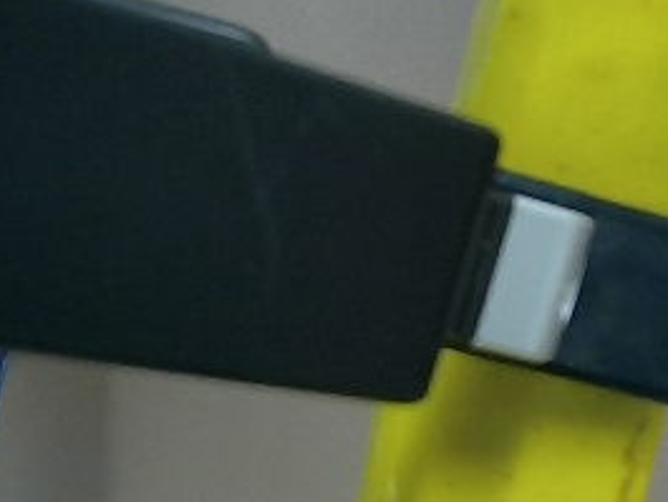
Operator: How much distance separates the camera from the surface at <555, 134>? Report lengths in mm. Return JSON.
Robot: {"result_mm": 138}
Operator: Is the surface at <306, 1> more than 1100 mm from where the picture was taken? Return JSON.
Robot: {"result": false}
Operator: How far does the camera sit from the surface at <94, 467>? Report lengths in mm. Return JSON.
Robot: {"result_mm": 515}
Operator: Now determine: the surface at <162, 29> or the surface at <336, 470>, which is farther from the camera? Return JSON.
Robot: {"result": "surface at <336, 470>"}
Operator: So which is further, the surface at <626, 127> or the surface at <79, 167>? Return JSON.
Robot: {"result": "surface at <626, 127>"}
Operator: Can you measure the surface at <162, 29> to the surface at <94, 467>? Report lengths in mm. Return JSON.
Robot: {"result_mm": 449}
